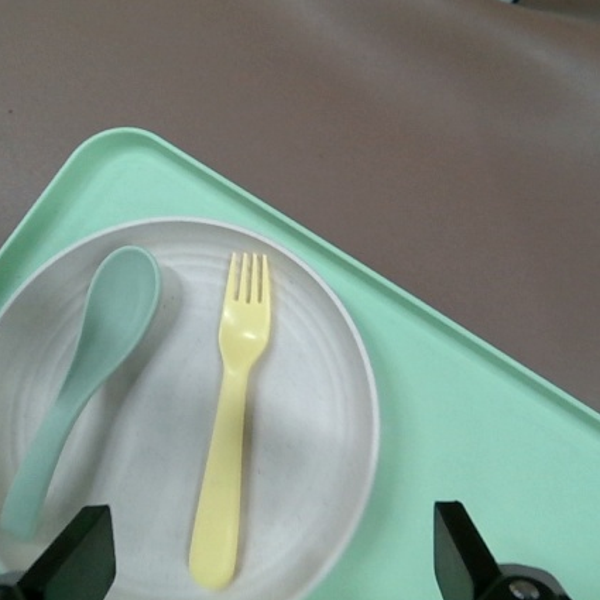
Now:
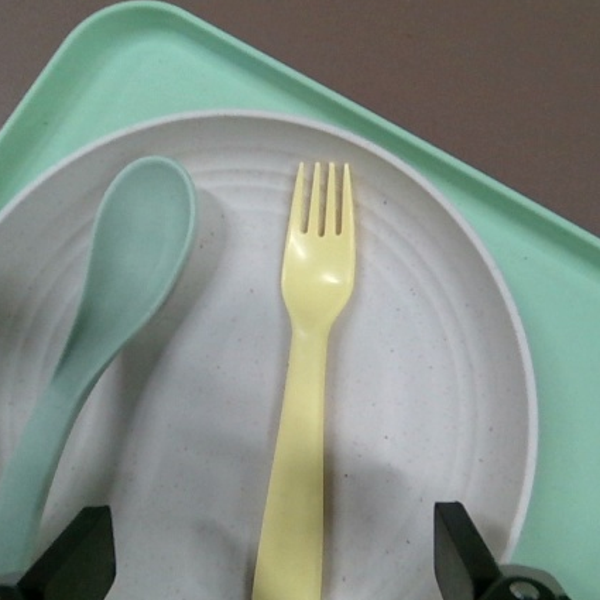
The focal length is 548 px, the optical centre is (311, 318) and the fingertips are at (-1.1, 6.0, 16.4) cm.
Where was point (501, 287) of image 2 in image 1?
[360, 346]
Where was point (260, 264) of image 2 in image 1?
[205, 320]
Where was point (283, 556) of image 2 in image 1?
[211, 526]
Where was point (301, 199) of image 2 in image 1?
[234, 276]
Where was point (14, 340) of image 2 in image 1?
[29, 371]
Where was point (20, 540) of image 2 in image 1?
[31, 512]
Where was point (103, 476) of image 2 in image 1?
[90, 467]
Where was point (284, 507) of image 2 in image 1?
[214, 493]
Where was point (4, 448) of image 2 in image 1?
[20, 447]
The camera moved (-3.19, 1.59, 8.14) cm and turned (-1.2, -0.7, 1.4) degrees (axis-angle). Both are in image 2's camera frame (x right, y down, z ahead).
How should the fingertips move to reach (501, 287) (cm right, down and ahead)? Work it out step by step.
Same point in image 1: (360, 346)
Lens distortion: small
Without the rotation = (360, 346) rotated by (1.2, 0.7, -1.4) degrees = (367, 333)
Shift in x = 367 − 501 = -134 px
Pixels from centre = 367 − 311 = 56 px
Depth = (focal length × move right − pixels from centre × move ahead) ÷ shift = (548 × (-3.19) − 56 × 8.14) ÷ (-134) = (-1748.12 − 455.84) ÷ (-134) = -2203.96 ÷ (-134) = 16.4 cm
Right of the camera = (x − centre x) × depth ÷ focal length = (501 − 311) × 16.4 ÷ 548 = 5.7 cm
Down from the camera = (y − centre y) × depth ÷ focal length = (287 − 318) × 16.4 ÷ 548 = -0.9 cm
From the fingertips = (right, down, depth) − fingertips = (5.7, -0.9, 16.4) − (-1.1, 6.0, 16.4) = (6.8, -6.9, 0.0) cm
If I closed now, would that point be between the fingertips? no
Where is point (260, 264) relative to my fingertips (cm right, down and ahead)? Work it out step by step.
Same point in image 1: (205, 320)
Lens distortion: small
Without the rotation = (205, 320) rotated by (1.2, 0.7, -1.4) degrees = (212, 311)
Shift in x = 212 − 260 = -48 px
Pixels from centre = 212 − 311 = -99 px
Depth = (focal length × move right − pixels from centre × move ahead) ÷ shift = (548 × (-3.19) − (-99) × 8.14) ÷ (-48) = (-1748.12 − (-805.86)) ÷ (-48) = -942.26 ÷ (-48) = 19.6 cm
Right of the camera = (x − centre x) × depth ÷ focal length = (260 − 311) × 19.6 ÷ 548 = -1.8 cm
Down from the camera = (y − centre y) × depth ÷ focal length = (264 − 318) × 19.6 ÷ 548 = -1.9 cm
From the fingertips = (right, down, depth) − fingertips = (-1.8, -1.9, 19.6) − (-1.1, 6.0, 16.4) = (-0.7, -7.9, 3.2) cm
If I closed now, would that point be between the fingertips? no
